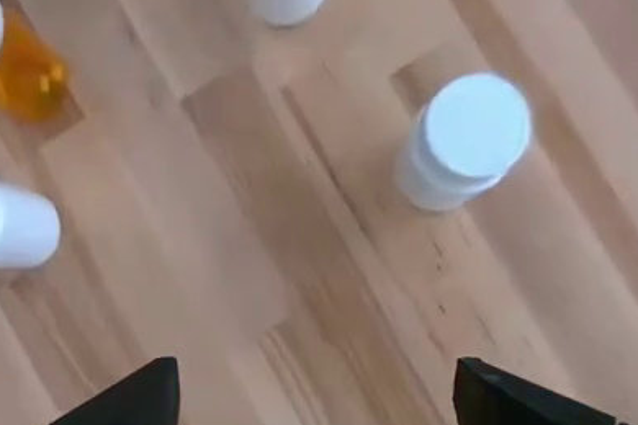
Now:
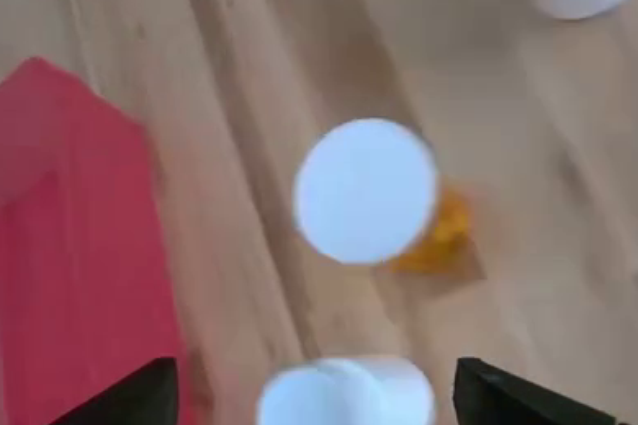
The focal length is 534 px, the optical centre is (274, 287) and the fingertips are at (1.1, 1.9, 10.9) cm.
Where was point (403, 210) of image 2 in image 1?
out of view
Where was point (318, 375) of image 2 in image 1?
out of view
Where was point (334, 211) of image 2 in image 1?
out of view
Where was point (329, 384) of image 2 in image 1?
out of view
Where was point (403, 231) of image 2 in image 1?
out of view
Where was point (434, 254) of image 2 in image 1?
[40, 102]
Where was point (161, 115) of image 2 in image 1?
out of view
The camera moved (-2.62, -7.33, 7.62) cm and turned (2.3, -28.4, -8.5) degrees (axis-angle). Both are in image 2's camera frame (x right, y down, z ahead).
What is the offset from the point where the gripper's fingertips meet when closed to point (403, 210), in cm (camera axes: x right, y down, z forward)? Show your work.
Match in image 1: out of view, so can't triangulate
Depth ~ 15.6 cm
Right of the camera = (x - centre x) * depth / focal length = (403 - 274) * 15.6 / 534 = 3.8 cm
Down from the camera = (y - centre y) * depth / focal length = (210 - 287) * 15.6 / 534 = -2.2 cm
From the fingertips = (right, down, depth) - fingertips = (3.8, -2.2, 15.6) - (1.1, 1.9, 10.9) = (2.7, -4.1, 4.7) cm
Is that point where the fingertips would close? no
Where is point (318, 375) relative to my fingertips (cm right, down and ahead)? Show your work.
Match in image 1: out of view, so can't triangulate
Depth ~ 16.2 cm
Right of the camera = (x - centre x) * depth / focal length = (318 - 274) * 16.2 / 534 = 1.3 cm
Down from the camera = (y - centre y) * depth / focal length = (375 - 287) * 16.2 / 534 = 2.7 cm
From the fingertips = (right, down, depth) - fingertips = (1.3, 2.7, 16.2) - (1.1, 1.9, 10.9) = (0.2, 0.8, 5.3) cm
Is that point where the fingertips would close? no
